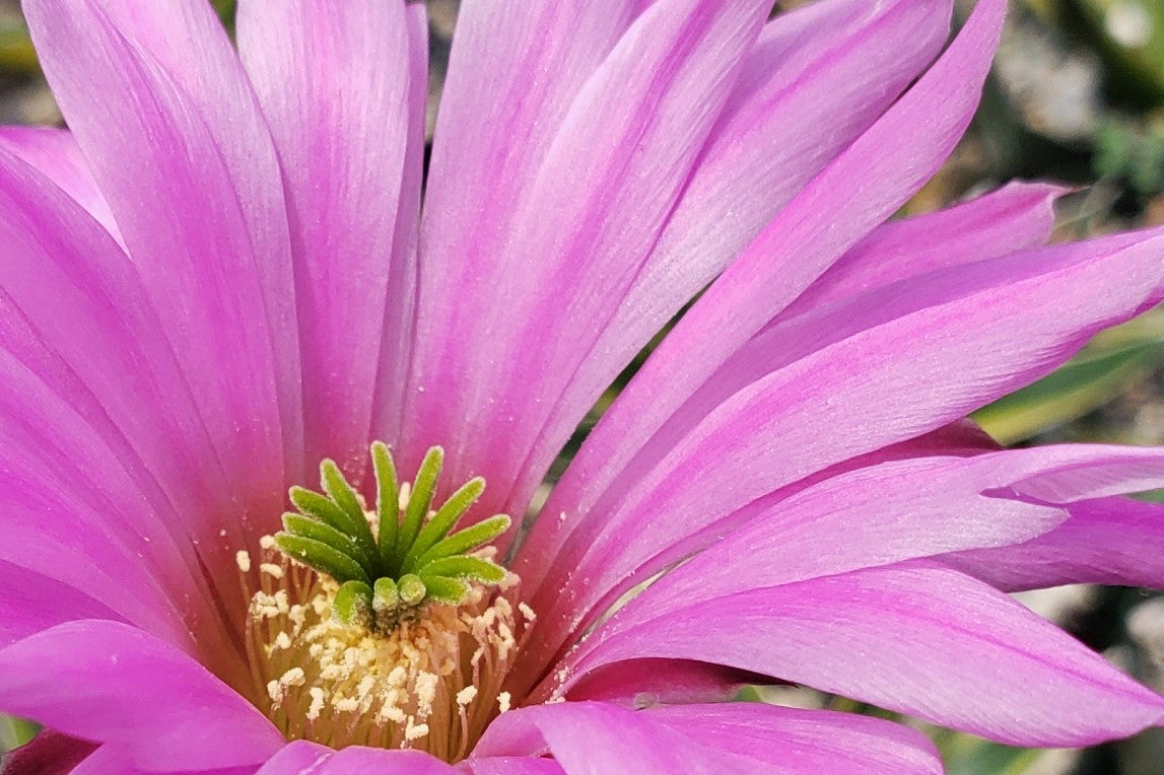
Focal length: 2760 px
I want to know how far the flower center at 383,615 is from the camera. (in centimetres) 13.8 cm
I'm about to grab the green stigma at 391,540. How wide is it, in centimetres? 1.1 cm
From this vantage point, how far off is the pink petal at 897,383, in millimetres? 126 mm
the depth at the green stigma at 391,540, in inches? 5.4 in
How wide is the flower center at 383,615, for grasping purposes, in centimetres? 1.5 cm
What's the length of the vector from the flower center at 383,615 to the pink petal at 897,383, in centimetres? 2.8 cm
